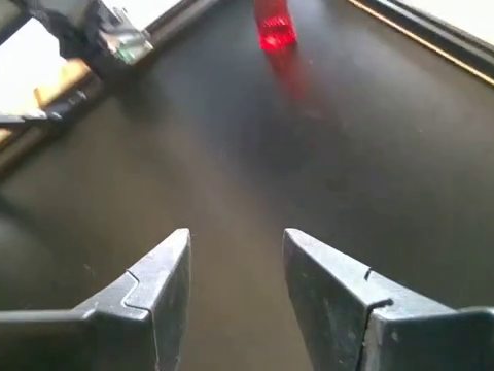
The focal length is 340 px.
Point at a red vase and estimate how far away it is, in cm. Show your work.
Location: (278, 35)
Edges: (258, 26), (291, 20)
Size in pixels = sqrt((291 - 258)**2 + (26 - 20)**2) = 34 px
Real size ~ 4.8 cm
Distance = focal length * real size / size in pixels = 340 * 4.8 / 34 = 48.0 cm
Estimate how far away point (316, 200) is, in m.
0.389
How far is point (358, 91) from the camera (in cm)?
42.7
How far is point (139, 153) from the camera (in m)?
0.523
